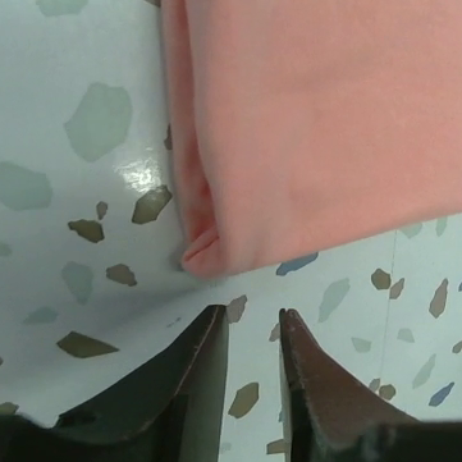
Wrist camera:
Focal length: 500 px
Which way should the end effector shift to line up with the pink cloth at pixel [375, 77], left or right?
Right
